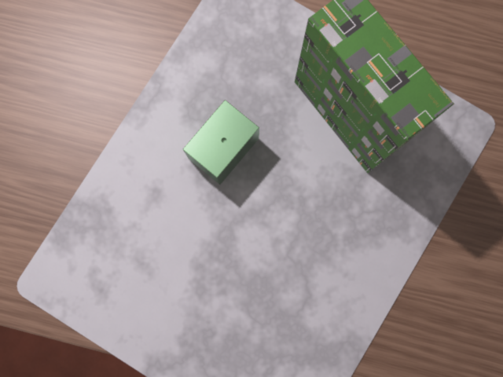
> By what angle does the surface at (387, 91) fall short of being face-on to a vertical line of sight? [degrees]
Around 0 degrees.
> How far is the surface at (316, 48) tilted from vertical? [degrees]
Around 0 degrees.
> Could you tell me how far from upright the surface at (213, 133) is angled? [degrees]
Around 90 degrees.
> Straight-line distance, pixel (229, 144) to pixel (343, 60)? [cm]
Around 15.3 centimeters.
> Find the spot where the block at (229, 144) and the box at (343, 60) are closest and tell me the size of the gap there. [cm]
Around 6.5 centimeters.
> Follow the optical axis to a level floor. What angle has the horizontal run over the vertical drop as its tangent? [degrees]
Around 7 degrees.
